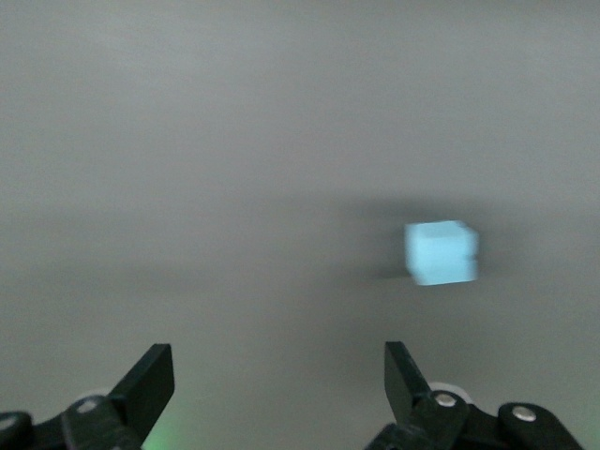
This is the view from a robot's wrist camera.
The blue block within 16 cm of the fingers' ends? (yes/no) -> no
